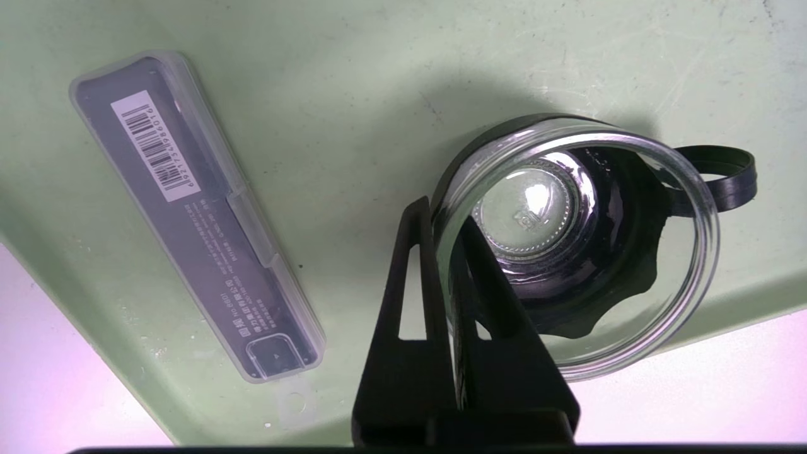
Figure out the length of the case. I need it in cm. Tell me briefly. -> I make the case about 12.4cm.
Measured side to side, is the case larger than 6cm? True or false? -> false
